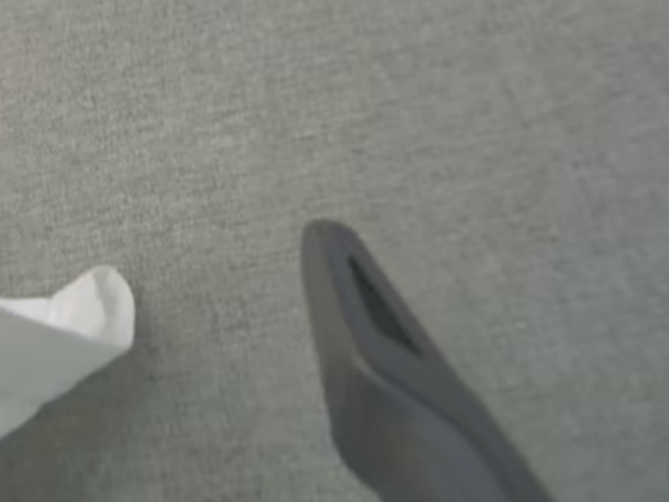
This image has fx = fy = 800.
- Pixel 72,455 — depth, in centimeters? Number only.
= 15.4
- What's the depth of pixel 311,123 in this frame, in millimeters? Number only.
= 183
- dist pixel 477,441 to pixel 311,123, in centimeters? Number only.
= 11.5
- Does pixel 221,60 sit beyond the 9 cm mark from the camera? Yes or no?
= Yes.
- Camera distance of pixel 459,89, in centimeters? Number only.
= 18.6
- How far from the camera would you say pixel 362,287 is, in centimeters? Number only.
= 9.8
